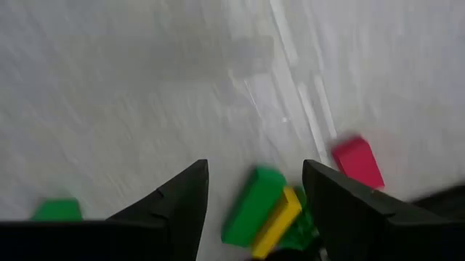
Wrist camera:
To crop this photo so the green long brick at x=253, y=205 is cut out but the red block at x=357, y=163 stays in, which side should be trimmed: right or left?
Left.
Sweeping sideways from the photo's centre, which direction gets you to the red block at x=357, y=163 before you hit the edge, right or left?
Right.
